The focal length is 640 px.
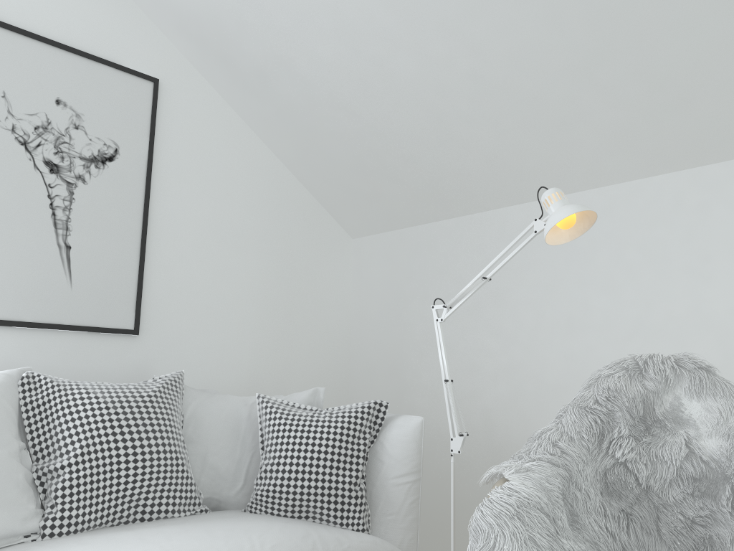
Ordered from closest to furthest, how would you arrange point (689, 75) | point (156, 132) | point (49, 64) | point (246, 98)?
point (689, 75)
point (49, 64)
point (156, 132)
point (246, 98)

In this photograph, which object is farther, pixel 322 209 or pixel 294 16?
pixel 322 209

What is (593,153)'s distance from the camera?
231 centimetres

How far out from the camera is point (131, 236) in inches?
99.1

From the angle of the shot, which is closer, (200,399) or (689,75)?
(689,75)

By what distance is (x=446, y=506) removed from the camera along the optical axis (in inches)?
108

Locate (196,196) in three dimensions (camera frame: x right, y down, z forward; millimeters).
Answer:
(-739, -339, 2749)

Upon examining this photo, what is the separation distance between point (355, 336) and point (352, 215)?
0.62 meters

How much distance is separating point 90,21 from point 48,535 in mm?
1897

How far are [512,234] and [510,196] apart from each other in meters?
0.16

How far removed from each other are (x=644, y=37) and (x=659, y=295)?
2.83ft

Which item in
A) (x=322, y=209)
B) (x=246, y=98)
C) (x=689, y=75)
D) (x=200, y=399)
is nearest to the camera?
(x=689, y=75)

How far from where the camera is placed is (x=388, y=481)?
79.5 inches

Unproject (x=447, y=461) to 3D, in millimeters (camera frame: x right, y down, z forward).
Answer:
(350, 808, 2763)

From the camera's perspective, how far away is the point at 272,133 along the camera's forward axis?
2954 millimetres

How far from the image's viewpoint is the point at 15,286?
2203 millimetres

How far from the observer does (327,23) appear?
7.64ft

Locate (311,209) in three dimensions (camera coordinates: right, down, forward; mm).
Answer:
(-280, -334, 3206)

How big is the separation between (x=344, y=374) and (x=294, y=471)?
1276mm

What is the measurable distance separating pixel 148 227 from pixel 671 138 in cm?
198

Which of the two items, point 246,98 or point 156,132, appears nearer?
point 156,132

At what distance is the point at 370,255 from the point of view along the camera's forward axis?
327 centimetres

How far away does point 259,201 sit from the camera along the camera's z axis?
2983 millimetres
